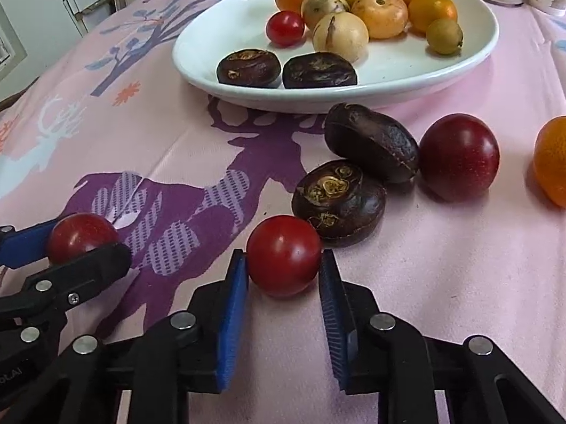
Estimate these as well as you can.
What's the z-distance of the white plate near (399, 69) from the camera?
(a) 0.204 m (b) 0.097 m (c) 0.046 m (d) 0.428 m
(a) 0.204 m
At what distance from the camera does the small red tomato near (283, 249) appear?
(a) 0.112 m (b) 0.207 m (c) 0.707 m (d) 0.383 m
(a) 0.112 m
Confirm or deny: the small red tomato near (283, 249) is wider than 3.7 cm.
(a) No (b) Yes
(a) No
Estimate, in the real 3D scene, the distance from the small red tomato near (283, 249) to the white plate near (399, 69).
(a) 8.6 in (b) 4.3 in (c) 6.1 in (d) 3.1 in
(c) 6.1 in
